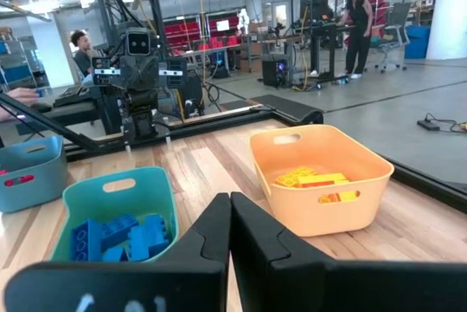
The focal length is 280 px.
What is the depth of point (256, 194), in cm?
45.5
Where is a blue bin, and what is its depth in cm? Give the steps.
Pixel: (417, 31)
Opposite edges: (417, 26), (417, 58)
Span in the image = 58 - 26 = 32 px
Real span: about 53.7 cm
Depth = focal length * real span / span in the image = 280 * 53.7 / 32 = 469.9 cm
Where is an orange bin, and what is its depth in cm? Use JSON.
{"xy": [313, 146], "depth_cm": 48.8}
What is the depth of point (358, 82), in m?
4.70
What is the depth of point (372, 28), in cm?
438.4
